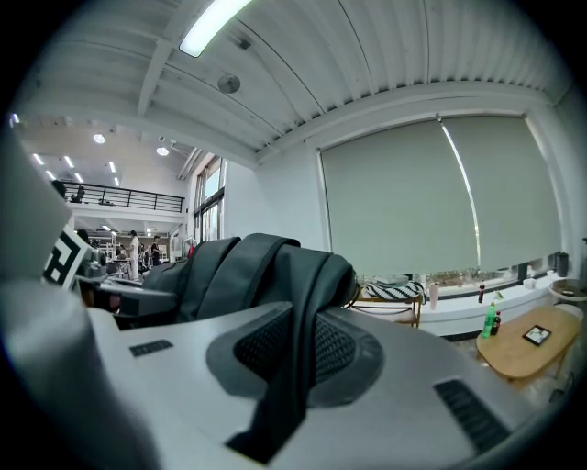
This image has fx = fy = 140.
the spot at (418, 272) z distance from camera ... 118 cm
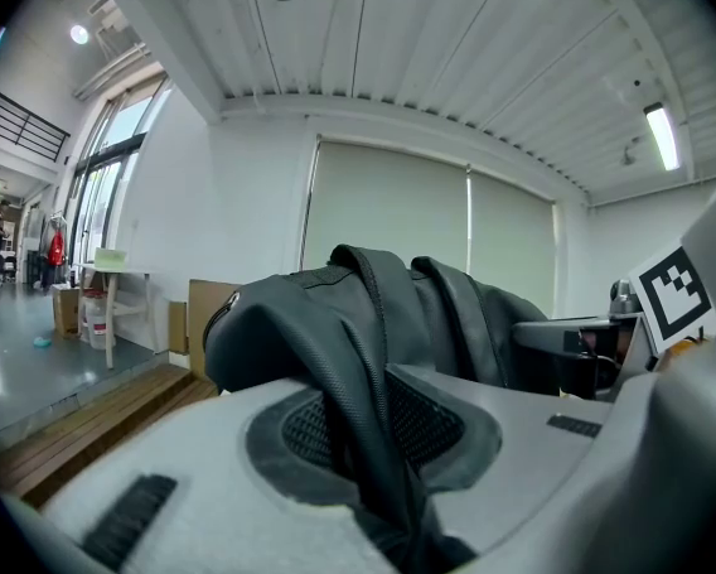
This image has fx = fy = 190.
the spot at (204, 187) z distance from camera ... 143 cm
